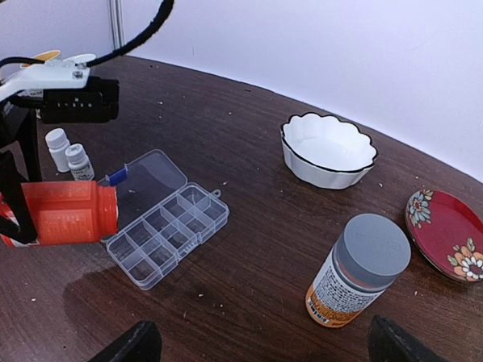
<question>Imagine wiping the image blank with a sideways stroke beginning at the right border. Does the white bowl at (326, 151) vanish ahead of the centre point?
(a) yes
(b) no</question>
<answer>a</answer>
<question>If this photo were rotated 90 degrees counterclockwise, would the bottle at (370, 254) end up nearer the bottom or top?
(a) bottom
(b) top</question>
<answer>b</answer>
